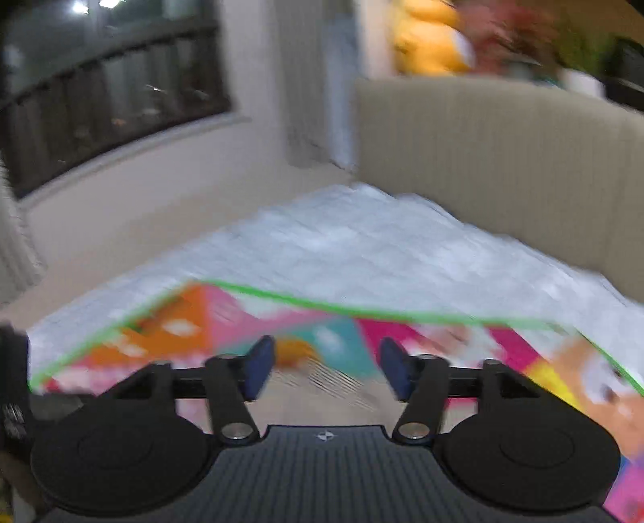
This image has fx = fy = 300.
sensor-to-surface at x=105, y=424 distance	48mm
z offset the yellow plush toy at x=431, y=44 from the surface at x=526, y=157	154mm
camera-to-surface at x=388, y=276 distance	491mm
the surface at x=151, y=323 range from camera	376mm
Euclidean the surface at x=151, y=323–the yellow plush toy at x=431, y=44	895mm
camera distance the surface at x=292, y=186 minus the surface at x=493, y=386	1253mm
the surface at x=389, y=311 distance to camera	422mm
